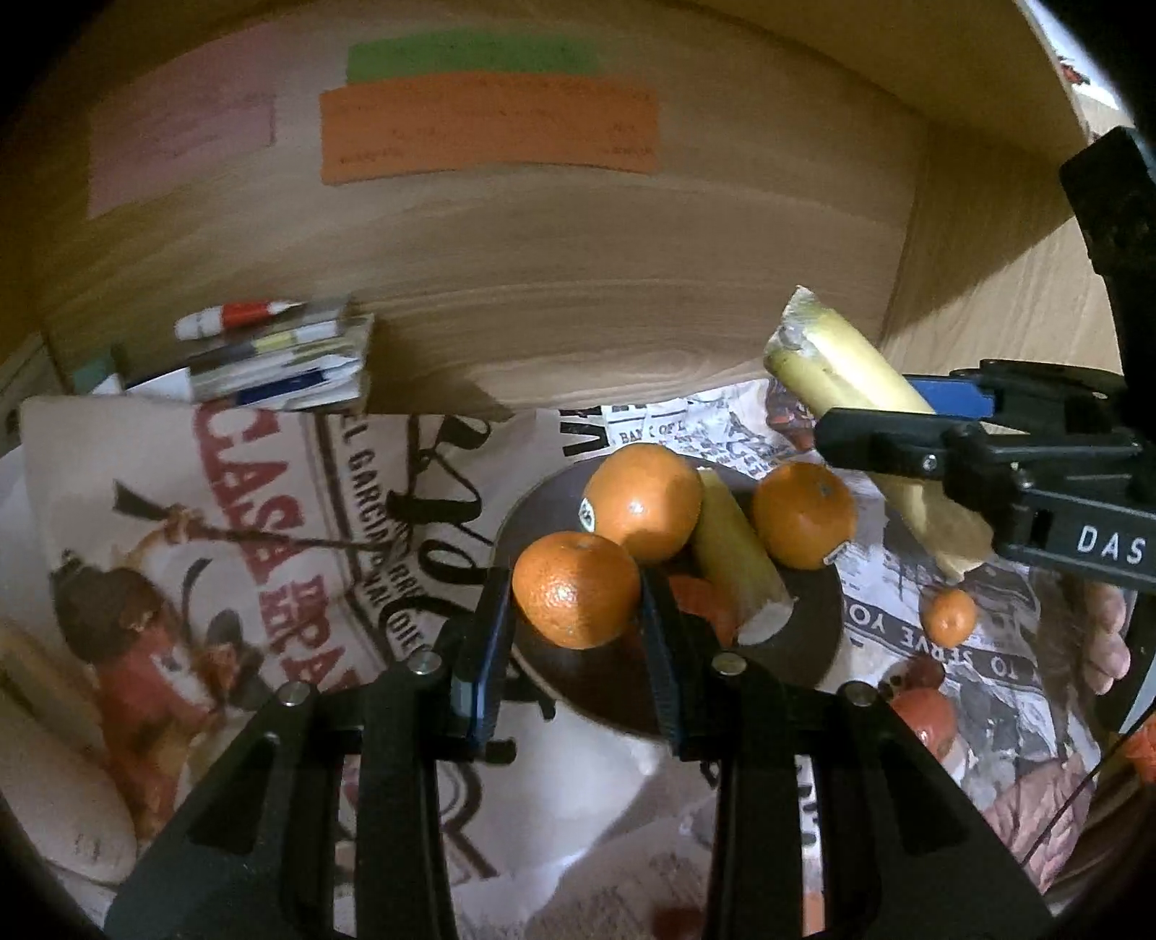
The gripper's maximum opening is 0.02m. Is the small orange fruit seen at (576, 582) narrow enough to go between the fingers? Reply YES or NO.
NO
Is the small orange fruit seen at (576, 582) positioned nearer to the camera than the dark plate seen at (604, 683), or farther away from it? Answer with closer or farther.
closer
In the image, should the reddish-orange fruit seen at (644, 497) move up or down to reach the dark plate seen at (604, 683)?
down
Depth relative to the camera, the reddish-orange fruit seen at (644, 497) vs the small orange fruit seen at (576, 582): closer or farther?
farther
